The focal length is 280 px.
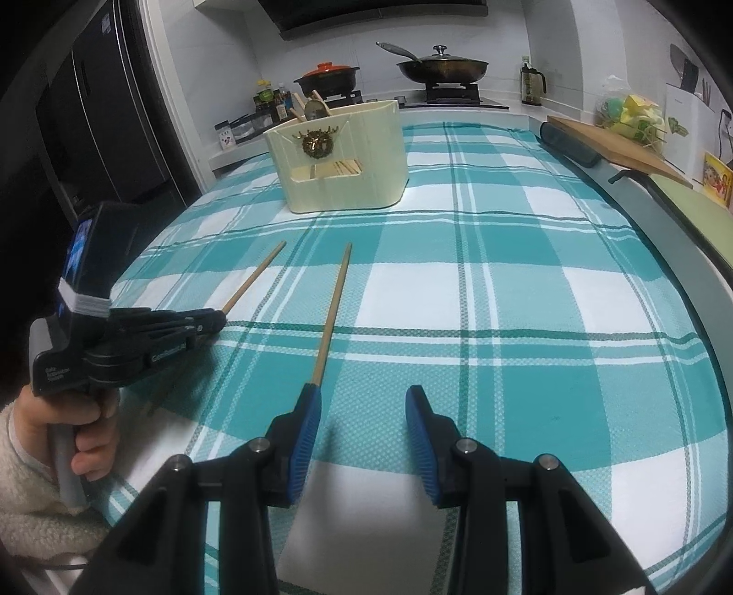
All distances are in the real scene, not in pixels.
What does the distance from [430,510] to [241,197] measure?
0.56 metres

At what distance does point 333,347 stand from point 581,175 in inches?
20.14

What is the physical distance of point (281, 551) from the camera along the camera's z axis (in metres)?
0.10

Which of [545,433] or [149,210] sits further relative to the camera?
[149,210]

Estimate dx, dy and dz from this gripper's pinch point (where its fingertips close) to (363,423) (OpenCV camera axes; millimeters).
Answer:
(0, 25, 24)

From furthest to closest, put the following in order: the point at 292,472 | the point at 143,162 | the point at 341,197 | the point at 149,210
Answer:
the point at 149,210 → the point at 143,162 → the point at 341,197 → the point at 292,472

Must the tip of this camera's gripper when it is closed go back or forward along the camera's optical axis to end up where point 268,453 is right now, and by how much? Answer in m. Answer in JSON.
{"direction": "back", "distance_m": 0.053}

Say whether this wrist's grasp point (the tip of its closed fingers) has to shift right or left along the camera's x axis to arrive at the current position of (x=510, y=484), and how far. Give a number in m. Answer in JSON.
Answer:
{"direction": "right", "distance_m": 0.044}

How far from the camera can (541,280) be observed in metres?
0.20

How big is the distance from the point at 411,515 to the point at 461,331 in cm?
12.2

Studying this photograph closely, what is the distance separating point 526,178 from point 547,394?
34.7 centimetres

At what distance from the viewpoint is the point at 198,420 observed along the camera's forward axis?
0.17m

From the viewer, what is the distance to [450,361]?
0.17m

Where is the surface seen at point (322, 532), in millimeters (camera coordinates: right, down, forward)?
(-20, 111, 112)

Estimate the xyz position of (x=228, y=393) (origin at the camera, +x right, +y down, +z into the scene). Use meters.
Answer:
(-0.097, 0.056, 0.183)

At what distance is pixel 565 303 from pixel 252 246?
0.34 meters

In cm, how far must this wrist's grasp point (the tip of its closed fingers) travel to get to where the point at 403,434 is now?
3.9

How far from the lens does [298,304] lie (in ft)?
0.77

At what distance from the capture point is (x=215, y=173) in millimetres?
812

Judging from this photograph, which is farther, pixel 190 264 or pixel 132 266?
pixel 132 266

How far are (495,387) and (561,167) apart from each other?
1.583 feet

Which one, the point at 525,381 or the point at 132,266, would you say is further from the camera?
the point at 132,266

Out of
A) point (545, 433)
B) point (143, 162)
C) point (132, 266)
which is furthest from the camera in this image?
point (143, 162)

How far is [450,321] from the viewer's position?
0.19 meters

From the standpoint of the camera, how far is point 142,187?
0.82 metres

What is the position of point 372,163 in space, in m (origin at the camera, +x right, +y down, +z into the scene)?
(0.012, -0.172, 0.283)

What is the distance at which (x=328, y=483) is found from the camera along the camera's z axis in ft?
0.43
